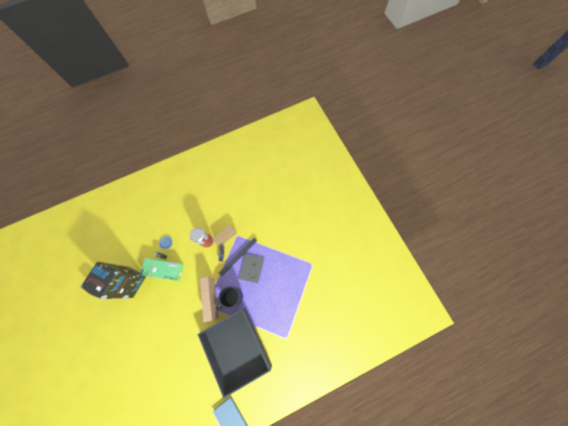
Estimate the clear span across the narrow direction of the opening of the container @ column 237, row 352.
16.1 cm
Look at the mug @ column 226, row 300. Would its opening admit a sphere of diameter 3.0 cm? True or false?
True
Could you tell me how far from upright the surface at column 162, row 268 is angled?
90°
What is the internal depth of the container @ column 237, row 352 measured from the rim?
7.2 cm
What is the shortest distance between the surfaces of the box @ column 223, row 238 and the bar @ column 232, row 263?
6.6 cm
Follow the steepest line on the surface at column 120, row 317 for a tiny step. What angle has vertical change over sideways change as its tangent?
0°
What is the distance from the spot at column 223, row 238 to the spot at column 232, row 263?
10.3 cm
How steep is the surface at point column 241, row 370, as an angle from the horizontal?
0°
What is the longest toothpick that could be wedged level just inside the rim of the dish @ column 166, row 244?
4.8 cm
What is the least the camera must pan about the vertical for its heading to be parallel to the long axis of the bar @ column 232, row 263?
48°
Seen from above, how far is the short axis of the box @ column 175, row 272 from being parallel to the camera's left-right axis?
77°
